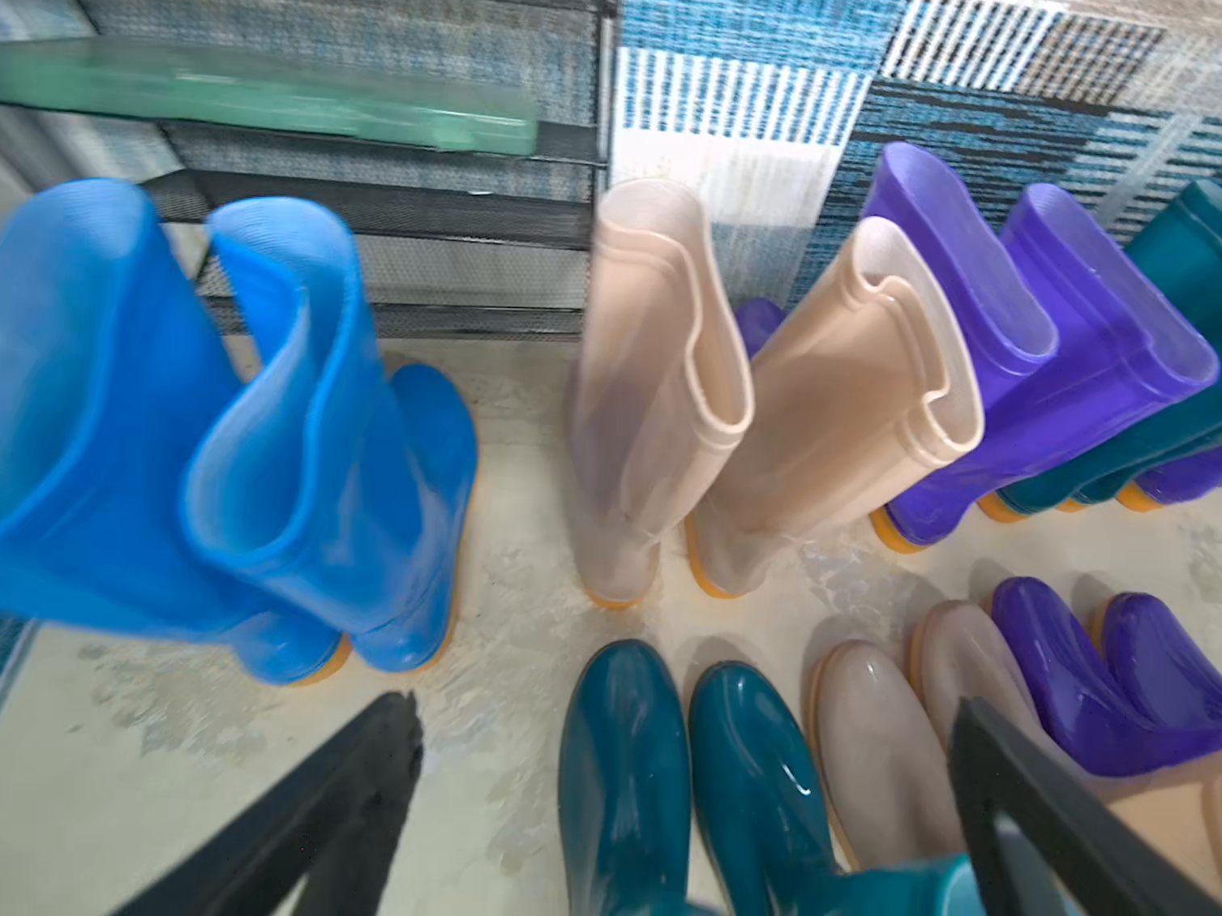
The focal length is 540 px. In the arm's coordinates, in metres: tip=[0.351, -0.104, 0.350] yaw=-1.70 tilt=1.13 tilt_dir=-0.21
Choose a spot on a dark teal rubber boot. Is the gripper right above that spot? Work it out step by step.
Dark teal rubber boot: pixel (623, 782)
Spot straight below the gripper: (608, 819)
Gap right in the picture ≈ 0.008 m
Gap up in the picture ≈ 0.017 m
Picture right, in the arm's axes = (cos(yaw), sin(yaw)) = (cos(-1.70), sin(-1.70)) = (-0.129, -0.992)
Picture up, in the arm's axes = (-sin(yaw), cos(yaw)) = (0.992, -0.129)
Move = gap right × picture right + gap up × picture up = 0.008 × (-0.129, -0.992) + 0.017 × (0.992, -0.129) = (0.016, -0.010) m
Goal = tip + move = (0.351, -0.104) + (0.016, -0.010) = (0.367, -0.114) m
Distance to move = √(0.016² + (-0.010)²) = 0.019 m
Lined up (within 0.02 m)? 0.019 < 0.02, so yes
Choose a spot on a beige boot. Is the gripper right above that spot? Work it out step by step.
Beige boot: pixel (645, 343)
Spot straight below the gripper: (608, 819)
Gap right in the picture ≈ -0.005 m, ignoring height (the point only appears right of the landing spot because of the viewpoint)
Gap up in the picture ≈ 0.192 m
Picture right, in the arm's axes = (cos(yaw), sin(yaw)) = (cos(-1.70), sin(-1.70)) = (-0.129, -0.992)
Picture up, in the arm's axes = (-sin(yaw), cos(yaw)) = (0.992, -0.129)
Move = gap right × picture right + gap up × picture up = -0.005 × (-0.129, -0.992) + 0.192 × (0.992, -0.129) = (0.191, -0.020) m
Goal = tip + move = (0.351, -0.104) + (0.191, -0.020) = (0.542, -0.124) m
Distance to move = √(0.191² + (-0.020)²) = 0.192 m
Lined up (within 0.02 m)? 0.192 ≥ 0.02, so no
